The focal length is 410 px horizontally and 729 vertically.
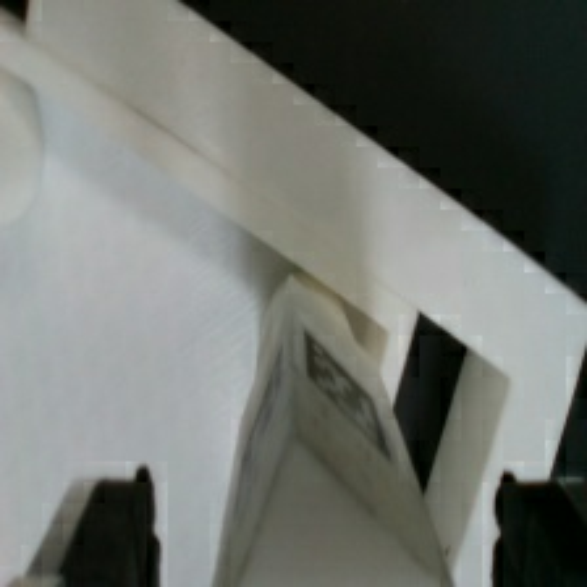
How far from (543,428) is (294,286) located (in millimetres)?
80

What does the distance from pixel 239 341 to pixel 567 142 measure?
12.3cm

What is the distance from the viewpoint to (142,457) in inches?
6.12

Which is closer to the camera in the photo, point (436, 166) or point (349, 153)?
point (349, 153)

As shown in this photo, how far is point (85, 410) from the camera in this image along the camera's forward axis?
15.3cm

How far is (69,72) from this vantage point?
0.115 metres

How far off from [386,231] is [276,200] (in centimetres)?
3.2

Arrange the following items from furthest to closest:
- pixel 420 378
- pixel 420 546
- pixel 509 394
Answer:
pixel 420 378 → pixel 509 394 → pixel 420 546

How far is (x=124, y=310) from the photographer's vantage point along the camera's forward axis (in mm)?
149

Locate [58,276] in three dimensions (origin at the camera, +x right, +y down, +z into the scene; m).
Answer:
(-0.085, -0.002, 0.147)

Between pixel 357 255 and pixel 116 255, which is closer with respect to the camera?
pixel 357 255

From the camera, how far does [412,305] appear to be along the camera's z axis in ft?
0.403

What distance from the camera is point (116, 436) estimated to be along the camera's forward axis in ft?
0.506

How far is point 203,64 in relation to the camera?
114 millimetres

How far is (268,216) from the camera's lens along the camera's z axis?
0.119 m

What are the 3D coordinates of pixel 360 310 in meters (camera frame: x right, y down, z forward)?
(0.020, 0.004, 0.132)

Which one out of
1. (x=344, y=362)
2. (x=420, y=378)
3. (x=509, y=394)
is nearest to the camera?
(x=344, y=362)

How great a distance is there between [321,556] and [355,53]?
10.5cm

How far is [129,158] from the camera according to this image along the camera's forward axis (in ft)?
0.468

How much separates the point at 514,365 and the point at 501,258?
0.019 metres

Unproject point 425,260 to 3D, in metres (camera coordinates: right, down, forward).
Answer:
(0.037, -0.005, 0.121)

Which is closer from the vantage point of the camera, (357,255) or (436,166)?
(357,255)

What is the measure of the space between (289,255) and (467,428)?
0.072m
